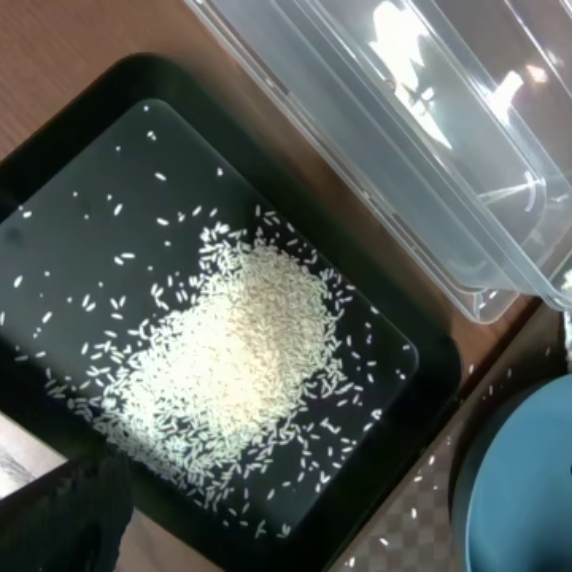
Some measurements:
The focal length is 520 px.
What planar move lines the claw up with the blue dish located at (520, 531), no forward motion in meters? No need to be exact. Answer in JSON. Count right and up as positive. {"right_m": 0.13, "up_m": -0.27}
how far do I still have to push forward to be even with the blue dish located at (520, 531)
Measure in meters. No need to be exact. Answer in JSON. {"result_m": 0.20}
